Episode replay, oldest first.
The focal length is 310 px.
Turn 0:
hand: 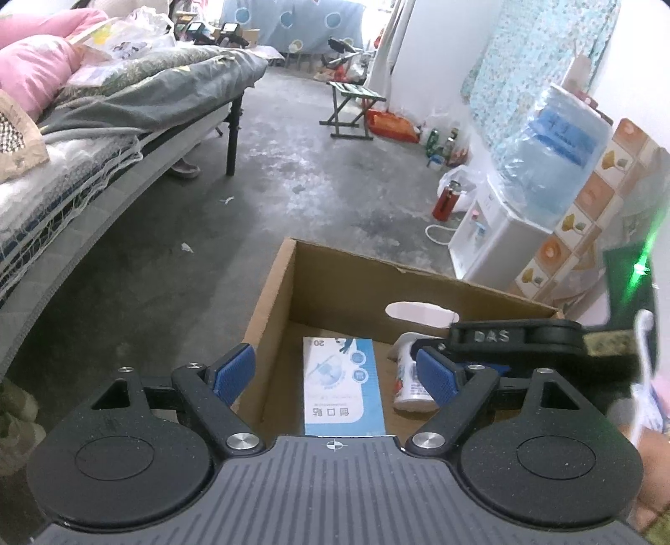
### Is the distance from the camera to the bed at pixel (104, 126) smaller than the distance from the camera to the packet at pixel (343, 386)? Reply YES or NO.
NO.

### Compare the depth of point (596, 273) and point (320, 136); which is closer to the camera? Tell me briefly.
The closer one is point (596, 273).

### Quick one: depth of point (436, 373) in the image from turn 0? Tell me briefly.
Somewhere near 11 cm.

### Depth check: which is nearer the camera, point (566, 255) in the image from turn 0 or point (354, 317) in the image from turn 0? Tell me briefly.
Going with point (354, 317) in the image from turn 0.

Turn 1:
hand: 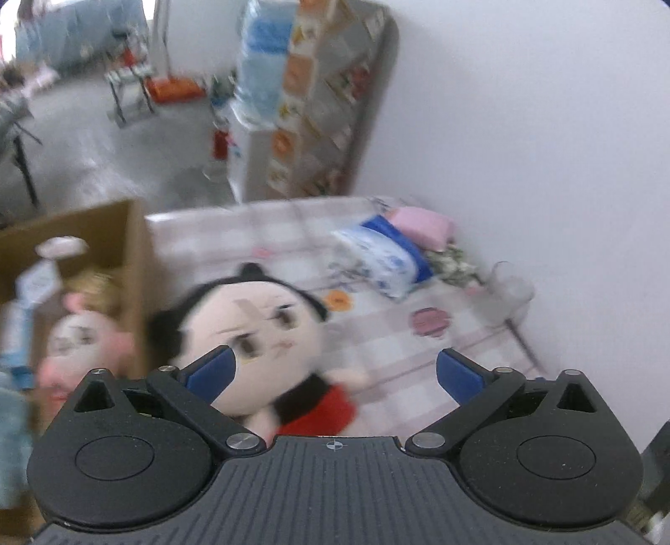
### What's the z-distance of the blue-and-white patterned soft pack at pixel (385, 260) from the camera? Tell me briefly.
41 cm.

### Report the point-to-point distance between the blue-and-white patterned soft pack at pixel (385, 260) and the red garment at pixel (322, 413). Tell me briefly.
~23 cm

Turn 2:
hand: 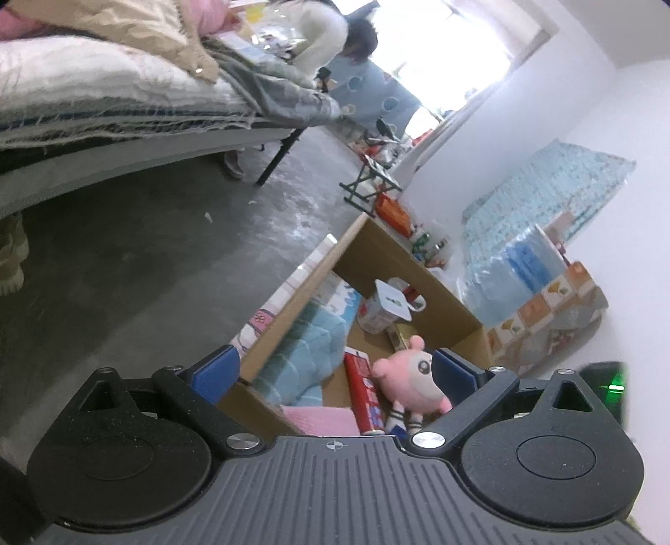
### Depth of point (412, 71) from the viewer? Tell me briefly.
Point (412, 71) sits about 305 cm away.

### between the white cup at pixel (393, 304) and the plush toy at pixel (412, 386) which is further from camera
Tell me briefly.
Looks like the white cup.

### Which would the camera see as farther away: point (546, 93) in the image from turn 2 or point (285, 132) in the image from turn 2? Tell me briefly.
Point (546, 93) in the image from turn 2 is further.

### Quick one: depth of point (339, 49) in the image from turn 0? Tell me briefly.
Roughly 250 cm.

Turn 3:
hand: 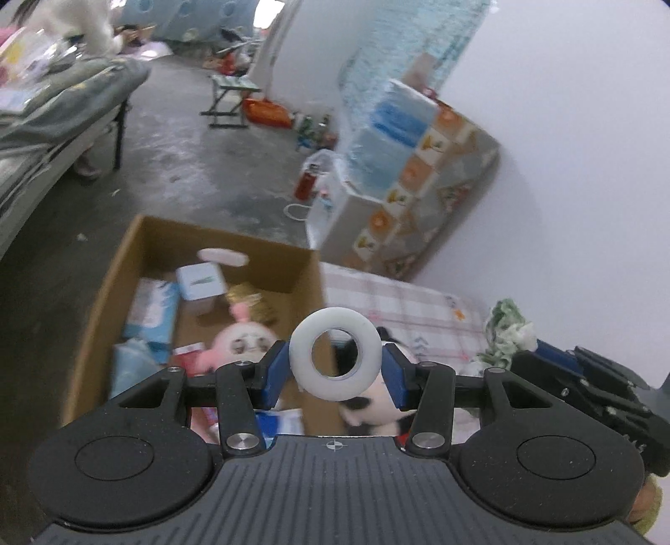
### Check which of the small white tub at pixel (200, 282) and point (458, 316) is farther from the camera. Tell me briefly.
Point (458, 316) is further.

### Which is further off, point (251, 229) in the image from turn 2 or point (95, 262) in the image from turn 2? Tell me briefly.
My answer is point (251, 229) in the image from turn 2.

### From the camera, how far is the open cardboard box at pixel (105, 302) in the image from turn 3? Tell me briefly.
29 cm or so.

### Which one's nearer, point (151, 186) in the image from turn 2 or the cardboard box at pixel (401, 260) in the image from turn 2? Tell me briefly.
The cardboard box at pixel (401, 260) in the image from turn 2 is closest.

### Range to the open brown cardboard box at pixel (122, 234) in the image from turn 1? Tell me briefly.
33 cm from the camera.

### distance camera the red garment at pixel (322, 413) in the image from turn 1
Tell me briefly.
It's roughly 24 cm from the lens.

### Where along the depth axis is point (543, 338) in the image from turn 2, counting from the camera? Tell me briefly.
Maybe 76 cm.

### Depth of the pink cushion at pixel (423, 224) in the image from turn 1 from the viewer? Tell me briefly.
Looks like 49 cm.

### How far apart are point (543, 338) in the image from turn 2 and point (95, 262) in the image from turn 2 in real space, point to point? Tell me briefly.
About 123 cm apart.

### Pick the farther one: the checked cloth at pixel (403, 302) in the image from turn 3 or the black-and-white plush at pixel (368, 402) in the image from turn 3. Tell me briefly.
My answer is the checked cloth.

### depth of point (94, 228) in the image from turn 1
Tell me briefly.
The camera is 30 cm from point (94, 228) in the image from turn 1.

